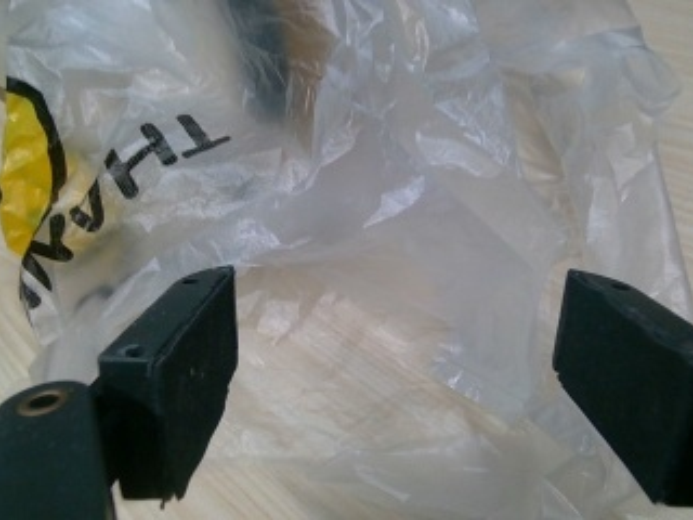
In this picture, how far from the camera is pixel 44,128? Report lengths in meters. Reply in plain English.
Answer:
Depth: 0.195 metres.
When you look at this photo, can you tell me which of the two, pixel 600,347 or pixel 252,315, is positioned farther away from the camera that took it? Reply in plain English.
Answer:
Probably pixel 252,315.
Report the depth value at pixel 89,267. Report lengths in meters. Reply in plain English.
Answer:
0.175 metres, roughly.
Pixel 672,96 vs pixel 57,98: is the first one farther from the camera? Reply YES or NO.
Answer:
YES
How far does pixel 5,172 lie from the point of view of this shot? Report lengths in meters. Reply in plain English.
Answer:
I'd estimate 0.198 metres.
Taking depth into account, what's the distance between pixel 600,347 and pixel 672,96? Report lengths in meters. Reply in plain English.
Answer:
About 0.265 metres.
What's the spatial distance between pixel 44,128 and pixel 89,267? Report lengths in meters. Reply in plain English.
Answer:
0.068 metres or so.
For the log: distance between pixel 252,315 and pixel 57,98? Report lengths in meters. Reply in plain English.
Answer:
They're about 0.122 metres apart.
